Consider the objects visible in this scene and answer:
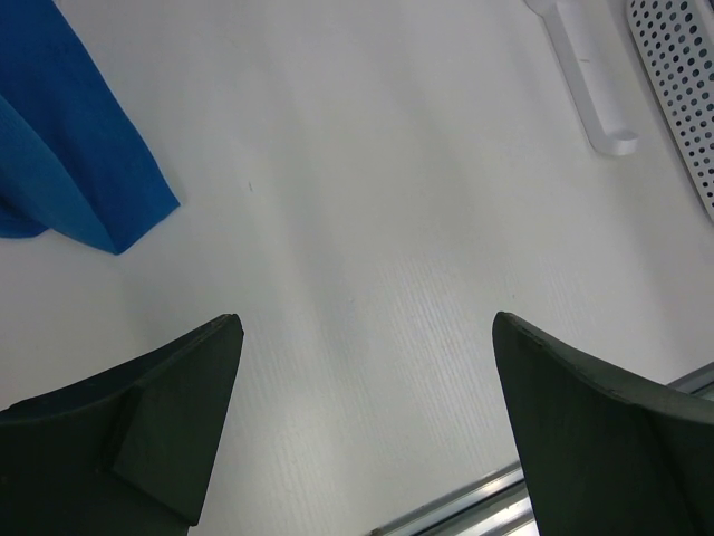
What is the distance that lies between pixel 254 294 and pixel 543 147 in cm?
29.6

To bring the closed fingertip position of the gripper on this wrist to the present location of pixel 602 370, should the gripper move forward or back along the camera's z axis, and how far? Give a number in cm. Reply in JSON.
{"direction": "back", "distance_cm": 5.6}

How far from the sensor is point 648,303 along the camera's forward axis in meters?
0.41

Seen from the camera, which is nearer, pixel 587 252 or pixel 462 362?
pixel 462 362

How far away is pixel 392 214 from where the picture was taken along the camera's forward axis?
0.36 m

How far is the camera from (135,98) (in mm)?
325

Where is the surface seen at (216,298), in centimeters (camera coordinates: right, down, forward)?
(-10.6, 2.2, 31.7)

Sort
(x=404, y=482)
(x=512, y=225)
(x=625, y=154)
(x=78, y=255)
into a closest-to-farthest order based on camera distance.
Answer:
1. (x=78, y=255)
2. (x=404, y=482)
3. (x=512, y=225)
4. (x=625, y=154)

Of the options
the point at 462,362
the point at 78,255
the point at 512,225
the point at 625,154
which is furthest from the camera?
the point at 625,154

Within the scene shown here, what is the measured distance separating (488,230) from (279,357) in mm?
206

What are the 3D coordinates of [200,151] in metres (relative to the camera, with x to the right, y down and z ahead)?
(-0.124, -0.089, 0.331)

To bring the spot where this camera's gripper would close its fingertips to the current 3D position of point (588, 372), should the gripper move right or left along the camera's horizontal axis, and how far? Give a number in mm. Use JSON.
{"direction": "right", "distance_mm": 47}

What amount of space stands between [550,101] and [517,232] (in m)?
0.14

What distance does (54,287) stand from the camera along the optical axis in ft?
0.96

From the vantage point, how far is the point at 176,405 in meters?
0.10

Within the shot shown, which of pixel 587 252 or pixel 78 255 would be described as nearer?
pixel 78 255

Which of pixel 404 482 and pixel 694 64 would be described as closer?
pixel 404 482

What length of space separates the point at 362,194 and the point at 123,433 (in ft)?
0.97

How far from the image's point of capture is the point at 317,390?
325mm

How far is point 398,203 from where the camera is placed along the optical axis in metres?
0.36

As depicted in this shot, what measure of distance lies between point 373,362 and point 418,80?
0.813 feet

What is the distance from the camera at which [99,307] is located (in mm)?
298

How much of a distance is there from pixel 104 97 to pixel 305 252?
186 mm

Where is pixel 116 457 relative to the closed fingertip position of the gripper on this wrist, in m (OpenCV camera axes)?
(-0.045, 0.014, -0.072)

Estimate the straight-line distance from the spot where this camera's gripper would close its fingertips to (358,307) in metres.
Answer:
0.19

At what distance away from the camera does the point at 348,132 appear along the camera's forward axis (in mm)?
362

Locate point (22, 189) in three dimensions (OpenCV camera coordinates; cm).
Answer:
(-18.4, -4.3, 23.3)
